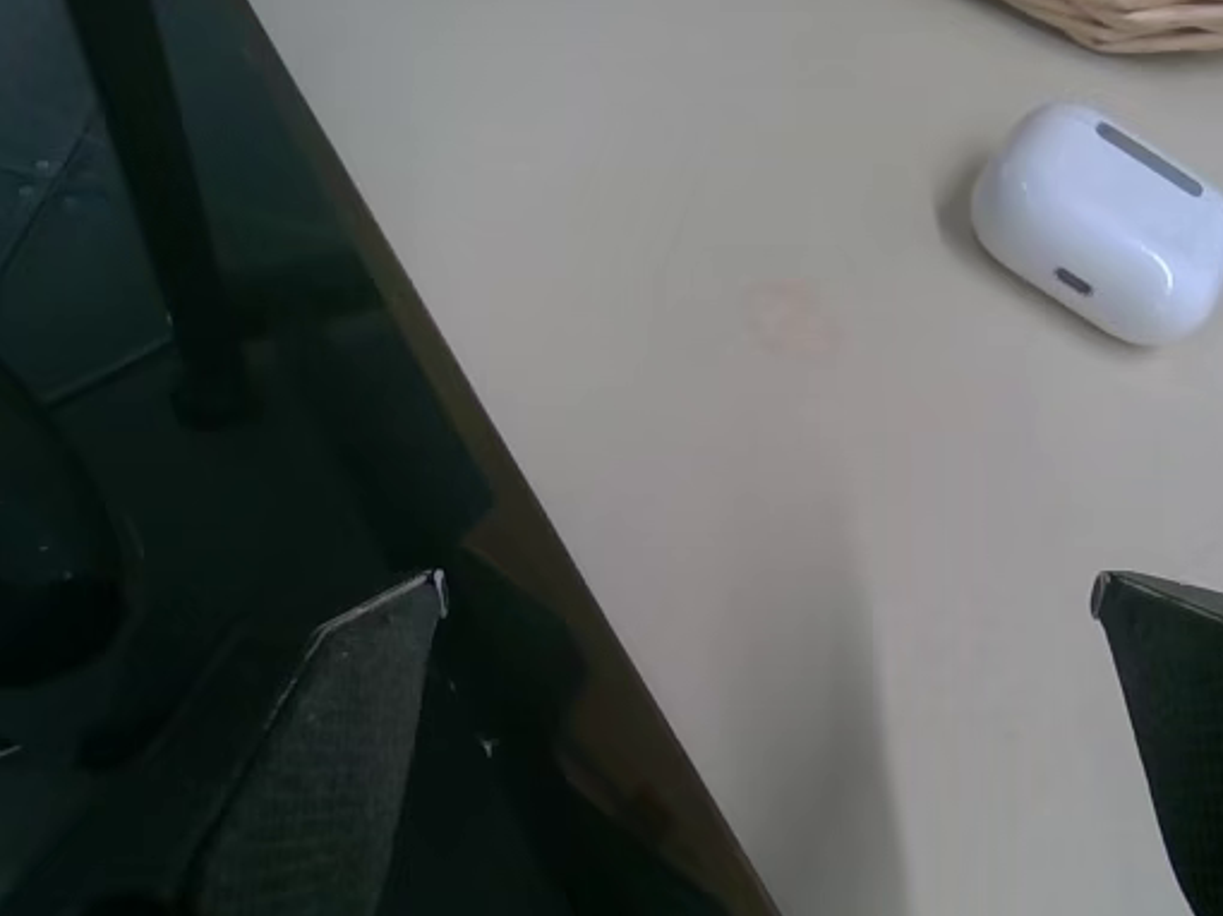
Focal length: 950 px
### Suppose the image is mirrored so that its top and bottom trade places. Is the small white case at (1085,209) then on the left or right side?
right

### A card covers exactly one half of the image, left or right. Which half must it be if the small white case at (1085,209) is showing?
left

